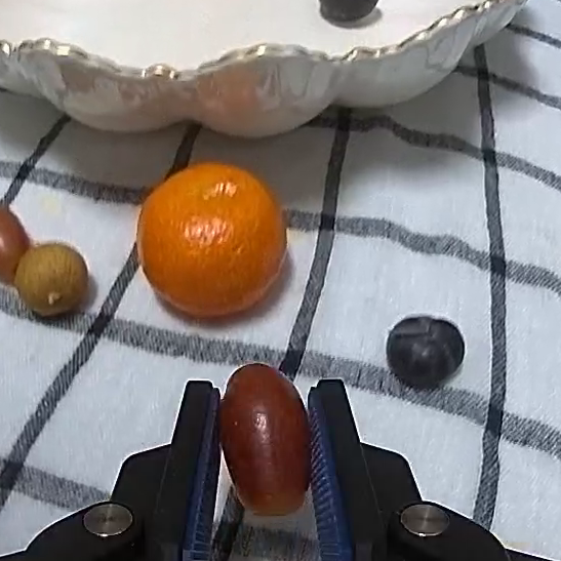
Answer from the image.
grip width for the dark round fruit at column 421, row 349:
0.022 meters.
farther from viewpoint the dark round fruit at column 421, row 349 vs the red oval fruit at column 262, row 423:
The dark round fruit.
